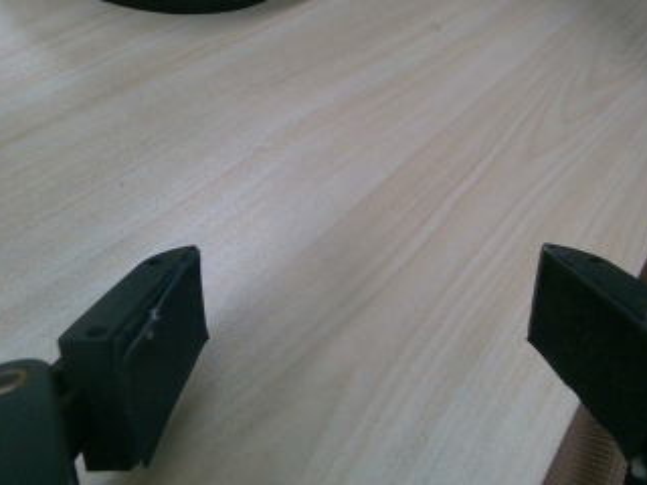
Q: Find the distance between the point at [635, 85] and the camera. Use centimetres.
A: About 26.6 cm.
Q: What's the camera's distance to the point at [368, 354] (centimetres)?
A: About 14.1 cm.
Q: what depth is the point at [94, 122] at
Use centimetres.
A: About 14.3 cm.
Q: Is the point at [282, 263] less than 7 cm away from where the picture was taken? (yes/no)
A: No.
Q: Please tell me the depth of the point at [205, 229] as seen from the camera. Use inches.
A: About 5.5 in.
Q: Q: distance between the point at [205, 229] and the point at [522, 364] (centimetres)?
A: About 12.1 cm.
